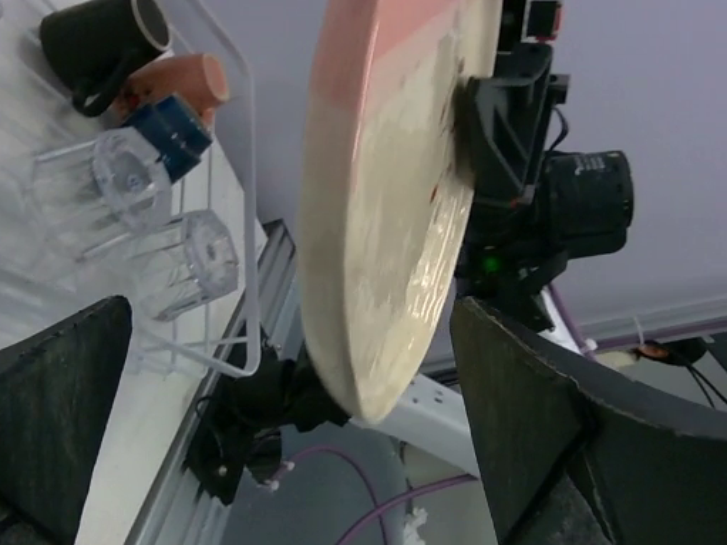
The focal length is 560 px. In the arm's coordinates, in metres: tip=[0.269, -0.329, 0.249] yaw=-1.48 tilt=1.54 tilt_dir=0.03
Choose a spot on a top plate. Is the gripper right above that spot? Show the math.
Top plate: at (414, 0)
Spot straight below the gripper: (284, 332)
Offset right in the image ≈ -0.020 m, after correcting for the viewing angle (in raw pixels, the point is right of the landing spot)
Offset up in the image ≈ 0.093 m
Image right, in the arm's axes = (cos(yaw), sin(yaw)) = (cos(-1.48), sin(-1.48)) = (0.091, -0.996)
Image up, in the arm's axes = (-sin(yaw), cos(yaw)) = (0.996, 0.091)
Move = offset right × image right + offset up × image up = -0.020 × (0.091, -0.996) + 0.093 × (0.996, 0.091) = (0.091, 0.028) m
Target = tip + move = (0.269, -0.329) + (0.091, 0.028) = (0.360, -0.301) m
Distance to move = √(0.091² + 0.028²) = 0.095 m
Lined up (within 0.02 m)? 0.095 ≥ 0.02, so no
